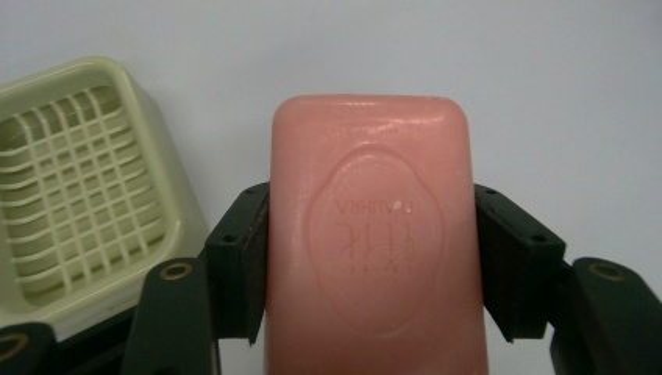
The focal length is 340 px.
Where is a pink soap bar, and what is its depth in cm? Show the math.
Position in the image: (375, 296)
Endpoints: (270, 235), (476, 235)
Size in pixels = 476 − 270 = 206 px
True size ≈ 5.0 cm
Depth = focal length × true size ÷ size in pixels = 340 × 5.0 ÷ 206 = 8.3 cm
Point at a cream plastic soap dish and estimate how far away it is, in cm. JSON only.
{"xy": [102, 216], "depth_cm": 16.4}
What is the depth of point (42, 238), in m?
0.159
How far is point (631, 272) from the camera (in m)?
0.066
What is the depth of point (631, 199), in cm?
19.2
